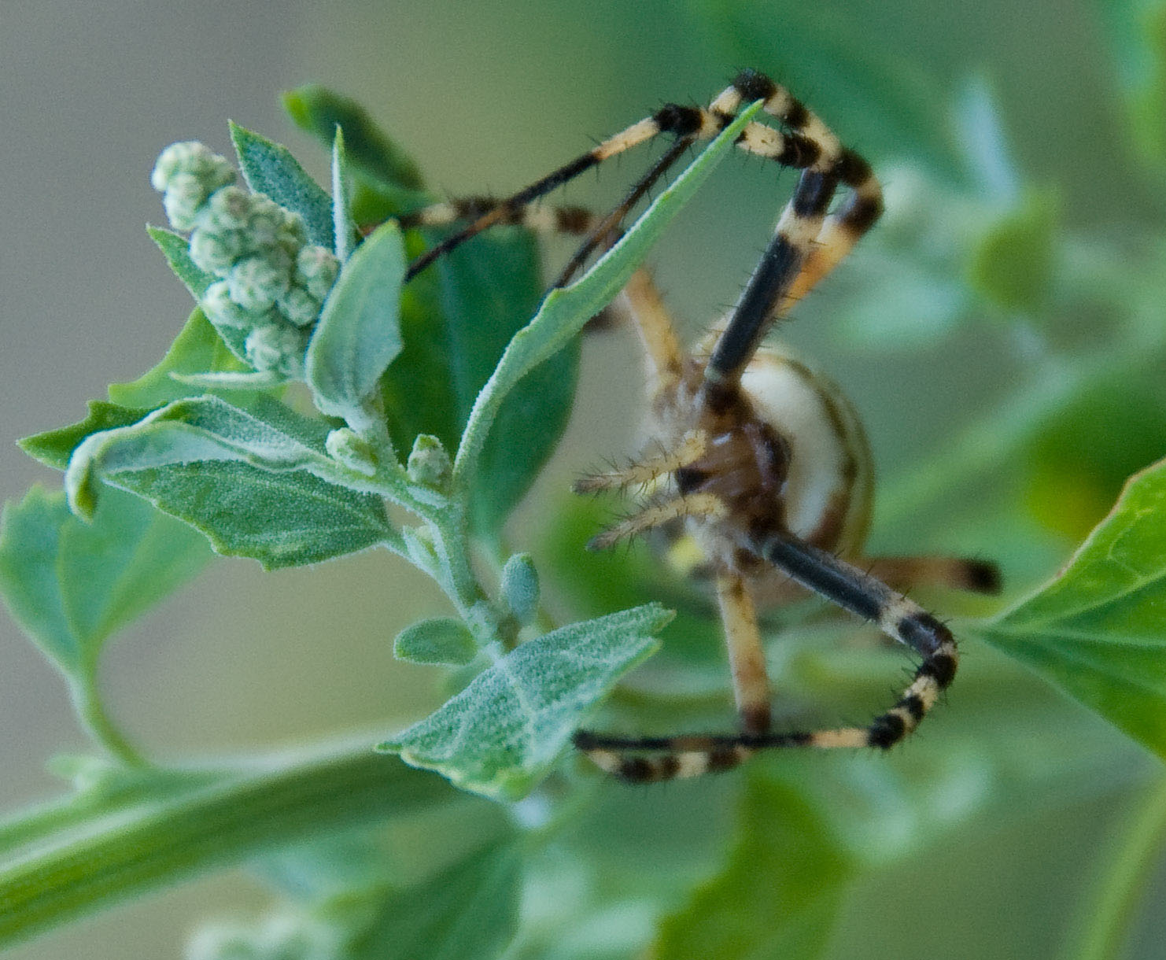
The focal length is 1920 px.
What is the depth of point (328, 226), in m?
0.093
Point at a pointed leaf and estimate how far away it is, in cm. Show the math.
Position in the image: (236, 481)
Opposite edges: (58, 441), (392, 529)
Size in pixels = sqrt((392 - 58)^2 + (529 - 441)^2) = 345 px
Physical size: about 1.7 cm
Depth = focal length * physical size / size in pixels = 1920 * 1.7 / 345 = 9.5 cm
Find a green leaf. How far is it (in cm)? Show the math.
Position in the image: (581, 302)
Opposite edges: (455, 484), (759, 103)
Size in pixels = sqrt((759 - 455)^2 + (484 - 103)^2) = 487 px
Physical size: about 2.2 cm
Depth = focal length * physical size / size in pixels = 1920 * 2.2 / 487 = 8.7 cm
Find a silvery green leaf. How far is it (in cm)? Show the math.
Position in the image: (529, 703)
Opposite edges: (429, 769), (667, 611)
Size in pixels = sqrt((667 - 429)^2 + (769 - 611)^2) = 286 px
Physical size: about 1.3 cm
Depth = focal length * physical size / size in pixels = 1920 * 1.3 / 286 = 8.7 cm
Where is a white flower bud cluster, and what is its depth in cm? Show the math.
Position in the image: (246, 258)
Opposite edges: (176, 144), (302, 374)
Size in pixels = sqrt((302 - 176)^2 + (374 - 144)^2) = 262 px
Physical size: about 1.2 cm
Depth = focal length * physical size / size in pixels = 1920 * 1.2 / 262 = 8.8 cm
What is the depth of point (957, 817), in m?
0.136
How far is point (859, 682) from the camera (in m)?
0.133
